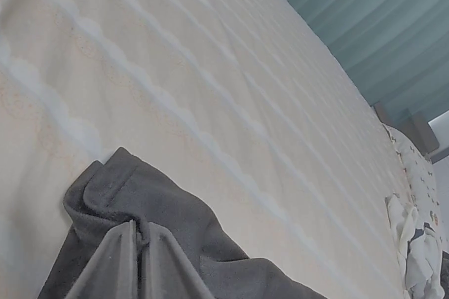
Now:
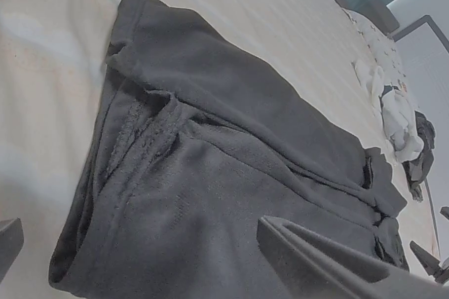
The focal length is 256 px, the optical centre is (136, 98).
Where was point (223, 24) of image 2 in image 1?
[241, 189]
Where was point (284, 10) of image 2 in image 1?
[323, 146]
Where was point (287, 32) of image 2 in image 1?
[320, 180]
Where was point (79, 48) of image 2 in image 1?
[21, 239]
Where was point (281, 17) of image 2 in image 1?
[317, 157]
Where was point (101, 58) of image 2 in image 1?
[47, 257]
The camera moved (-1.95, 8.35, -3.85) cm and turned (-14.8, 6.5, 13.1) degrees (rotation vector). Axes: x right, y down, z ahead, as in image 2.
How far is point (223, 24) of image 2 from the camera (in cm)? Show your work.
Same point in image 1: (241, 189)
Lens distortion: too large to triangulate
Depth ≈ 26.6 cm
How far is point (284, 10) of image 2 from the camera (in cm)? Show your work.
Same point in image 1: (323, 146)
Lens distortion: too large to triangulate
Depth ≈ 43.5 cm
